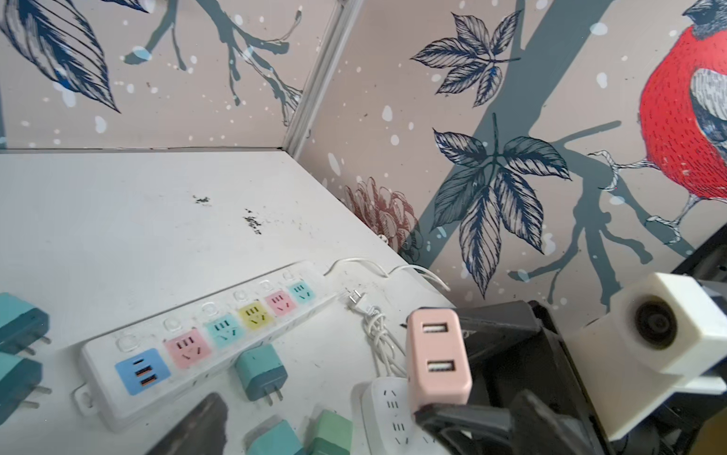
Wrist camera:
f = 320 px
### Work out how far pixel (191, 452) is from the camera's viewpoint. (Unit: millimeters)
77mm.

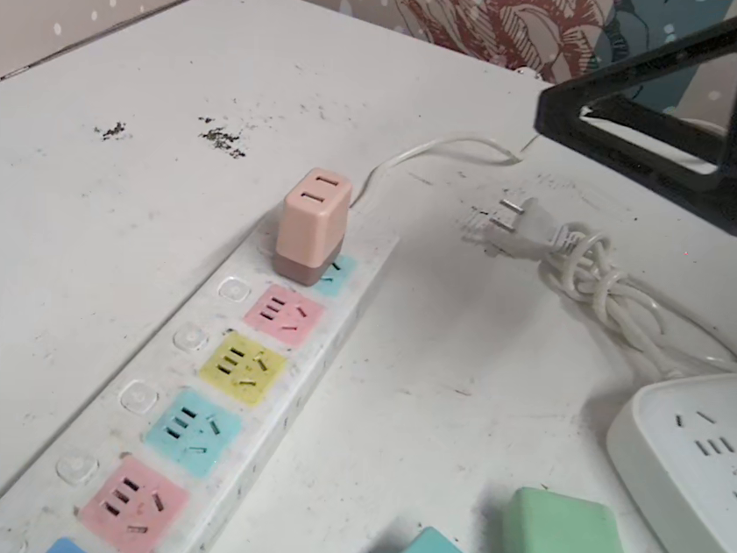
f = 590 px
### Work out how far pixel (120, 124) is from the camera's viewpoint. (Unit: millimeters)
476mm.

